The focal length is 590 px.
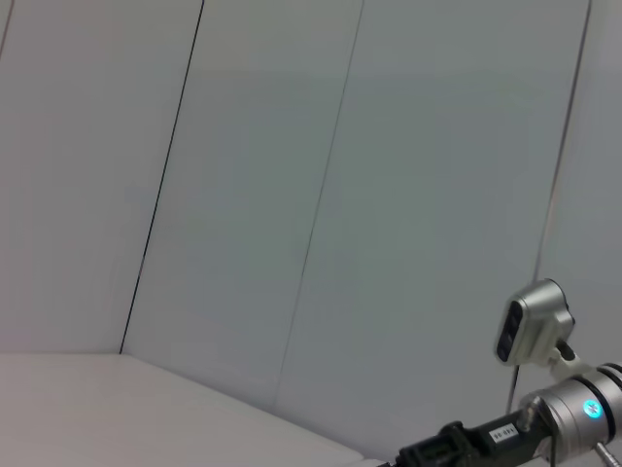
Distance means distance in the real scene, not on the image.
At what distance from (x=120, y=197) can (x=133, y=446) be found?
58.3 centimetres

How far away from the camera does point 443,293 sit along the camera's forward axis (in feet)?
2.991

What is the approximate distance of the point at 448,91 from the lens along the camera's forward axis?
96.4 centimetres

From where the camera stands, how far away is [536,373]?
0.824 metres

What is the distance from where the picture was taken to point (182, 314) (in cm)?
117.7

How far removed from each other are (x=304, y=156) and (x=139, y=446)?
1.895 feet

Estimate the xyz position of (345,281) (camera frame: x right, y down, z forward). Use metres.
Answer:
(0.070, 0.075, 1.003)

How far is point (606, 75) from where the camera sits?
33.19 inches

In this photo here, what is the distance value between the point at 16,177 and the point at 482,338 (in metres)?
0.786

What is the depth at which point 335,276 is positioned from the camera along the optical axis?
1015 mm

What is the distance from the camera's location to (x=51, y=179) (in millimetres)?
1042

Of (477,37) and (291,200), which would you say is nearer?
(477,37)

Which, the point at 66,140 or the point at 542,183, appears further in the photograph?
the point at 66,140

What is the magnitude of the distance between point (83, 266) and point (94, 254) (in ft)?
0.105

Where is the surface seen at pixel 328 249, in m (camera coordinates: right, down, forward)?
(0.041, 0.021, 1.030)

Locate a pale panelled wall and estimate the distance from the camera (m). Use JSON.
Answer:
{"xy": [293, 195], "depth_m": 1.088}

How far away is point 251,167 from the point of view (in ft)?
3.768

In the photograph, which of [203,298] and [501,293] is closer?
[501,293]
